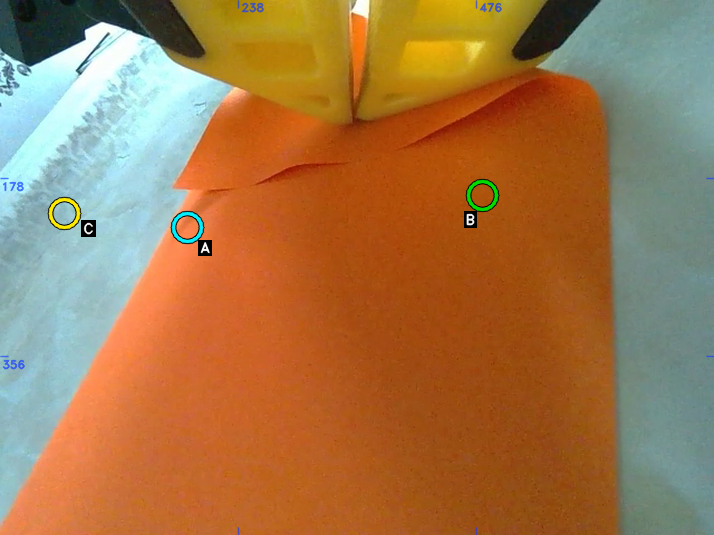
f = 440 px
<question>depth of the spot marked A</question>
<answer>10.6 cm</answer>
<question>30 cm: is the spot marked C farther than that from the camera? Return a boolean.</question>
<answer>false</answer>
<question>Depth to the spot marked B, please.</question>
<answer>6.1 cm</answer>
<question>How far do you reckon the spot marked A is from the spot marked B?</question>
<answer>7.4 cm</answer>
